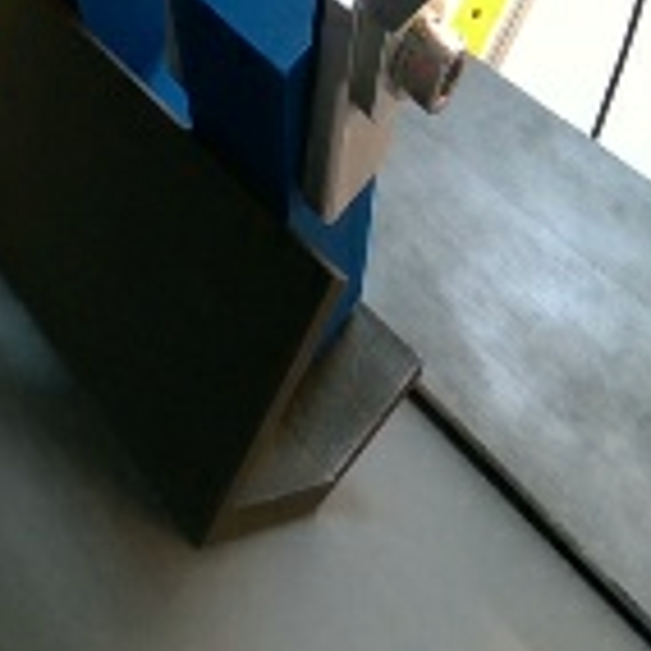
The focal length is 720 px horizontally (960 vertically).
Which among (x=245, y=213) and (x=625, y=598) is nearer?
(x=245, y=213)

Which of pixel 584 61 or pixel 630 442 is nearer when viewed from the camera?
pixel 630 442

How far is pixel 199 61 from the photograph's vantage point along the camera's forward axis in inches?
5.06

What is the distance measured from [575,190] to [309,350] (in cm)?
34.4

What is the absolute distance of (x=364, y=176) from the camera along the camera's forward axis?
133mm

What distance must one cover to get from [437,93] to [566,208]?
347 millimetres

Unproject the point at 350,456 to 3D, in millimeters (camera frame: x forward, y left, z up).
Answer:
(197, -6, -26)

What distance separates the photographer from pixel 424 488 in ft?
0.896

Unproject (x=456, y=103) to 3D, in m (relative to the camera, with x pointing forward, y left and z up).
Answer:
(0.471, -0.083, 0.108)

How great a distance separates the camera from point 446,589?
21.6 cm

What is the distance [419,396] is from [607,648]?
12.2 cm

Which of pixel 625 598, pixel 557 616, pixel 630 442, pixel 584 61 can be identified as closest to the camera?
pixel 557 616

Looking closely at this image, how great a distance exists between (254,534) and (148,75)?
3.85 inches

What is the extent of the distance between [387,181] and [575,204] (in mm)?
109

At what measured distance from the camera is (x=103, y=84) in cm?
15.6

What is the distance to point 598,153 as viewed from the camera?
18.13 inches

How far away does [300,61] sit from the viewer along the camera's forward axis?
11.4 centimetres

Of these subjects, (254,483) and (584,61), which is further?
(584,61)

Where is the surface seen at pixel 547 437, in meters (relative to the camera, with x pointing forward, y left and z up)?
(0.358, -0.103, -0.039)

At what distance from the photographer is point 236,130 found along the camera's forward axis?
13.3 centimetres

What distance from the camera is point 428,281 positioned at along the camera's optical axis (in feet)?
1.298

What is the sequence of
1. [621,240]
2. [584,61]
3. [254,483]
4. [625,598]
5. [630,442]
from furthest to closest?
[584,61] → [621,240] → [630,442] → [625,598] → [254,483]

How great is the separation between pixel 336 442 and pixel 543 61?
1.661 feet
